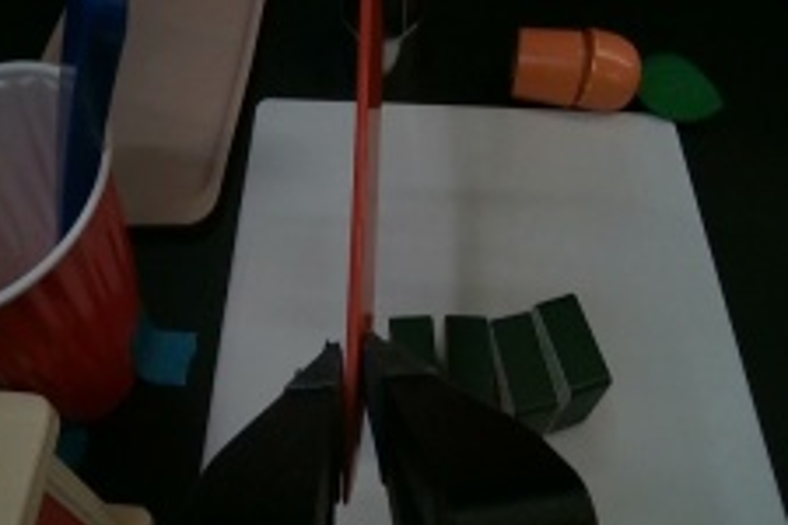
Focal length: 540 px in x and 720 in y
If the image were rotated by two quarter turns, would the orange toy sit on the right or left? left
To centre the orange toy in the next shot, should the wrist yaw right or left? right
